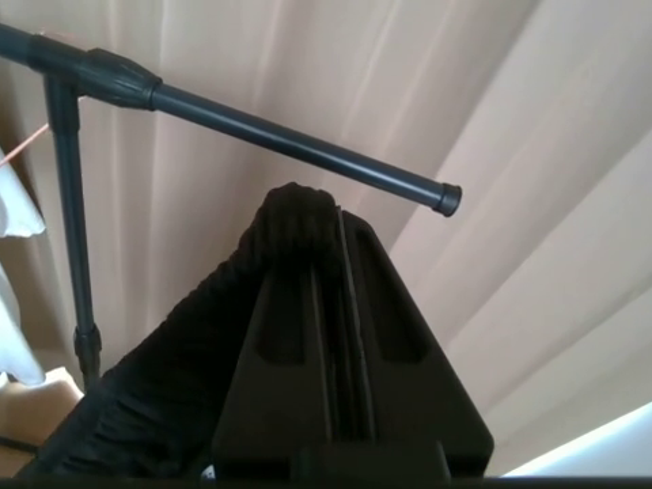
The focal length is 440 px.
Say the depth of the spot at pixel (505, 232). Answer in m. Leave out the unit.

0.647

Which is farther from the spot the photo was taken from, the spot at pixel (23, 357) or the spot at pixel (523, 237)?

spot at pixel (23, 357)

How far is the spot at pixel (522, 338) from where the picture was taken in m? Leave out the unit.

0.811

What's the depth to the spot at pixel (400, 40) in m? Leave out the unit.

0.483

